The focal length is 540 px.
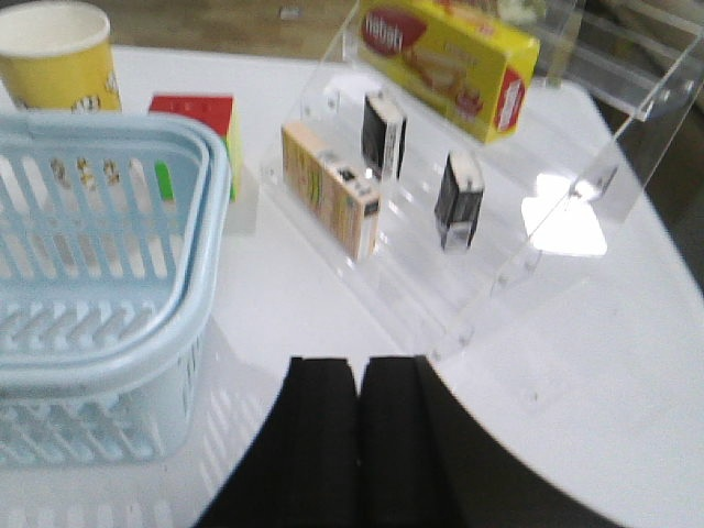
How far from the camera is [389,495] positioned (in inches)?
3.07

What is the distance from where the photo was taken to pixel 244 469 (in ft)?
0.26

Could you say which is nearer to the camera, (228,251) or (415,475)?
(415,475)

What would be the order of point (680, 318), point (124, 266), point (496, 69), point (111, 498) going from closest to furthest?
point (111, 498) → point (496, 69) → point (124, 266) → point (680, 318)

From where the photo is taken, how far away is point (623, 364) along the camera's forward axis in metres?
0.49

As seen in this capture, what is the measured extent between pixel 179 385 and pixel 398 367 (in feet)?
0.91

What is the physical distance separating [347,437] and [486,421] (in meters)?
0.39

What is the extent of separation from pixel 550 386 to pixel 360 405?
16.63 inches

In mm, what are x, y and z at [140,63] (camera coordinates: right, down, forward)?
(-319, -288, 836)

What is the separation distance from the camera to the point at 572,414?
45.7 cm

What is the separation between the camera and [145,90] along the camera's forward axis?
0.78 metres

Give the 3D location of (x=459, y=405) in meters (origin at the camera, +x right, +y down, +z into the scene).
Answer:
(0.020, 0.027, 0.096)

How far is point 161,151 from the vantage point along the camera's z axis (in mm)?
402

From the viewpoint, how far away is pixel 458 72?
45.9 cm

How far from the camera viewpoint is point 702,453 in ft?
1.44

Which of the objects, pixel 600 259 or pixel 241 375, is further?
pixel 600 259

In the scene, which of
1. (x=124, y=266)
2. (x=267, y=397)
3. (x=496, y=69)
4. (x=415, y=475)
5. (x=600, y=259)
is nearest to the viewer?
(x=415, y=475)

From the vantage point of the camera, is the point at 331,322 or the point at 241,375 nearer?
the point at 241,375

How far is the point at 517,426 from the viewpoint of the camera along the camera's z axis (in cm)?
44.6

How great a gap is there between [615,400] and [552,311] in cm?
9.9

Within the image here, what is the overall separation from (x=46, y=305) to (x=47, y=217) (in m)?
0.10

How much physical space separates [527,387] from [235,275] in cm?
29.2

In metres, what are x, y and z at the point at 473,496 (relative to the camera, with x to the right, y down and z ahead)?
(0.016, 0.032, 0.072)
